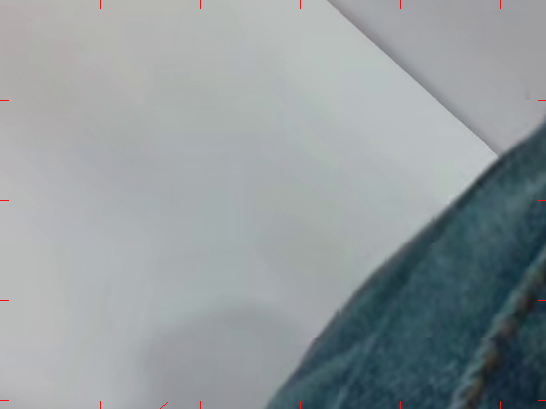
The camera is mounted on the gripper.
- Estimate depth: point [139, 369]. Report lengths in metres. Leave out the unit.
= 0.339
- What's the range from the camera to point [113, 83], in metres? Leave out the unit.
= 0.487
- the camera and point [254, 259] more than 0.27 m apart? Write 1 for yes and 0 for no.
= 1
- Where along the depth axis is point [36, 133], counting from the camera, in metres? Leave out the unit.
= 0.447
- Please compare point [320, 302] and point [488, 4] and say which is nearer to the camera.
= point [320, 302]
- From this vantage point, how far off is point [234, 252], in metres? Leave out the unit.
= 0.393
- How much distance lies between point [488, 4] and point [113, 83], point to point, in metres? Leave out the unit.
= 0.199
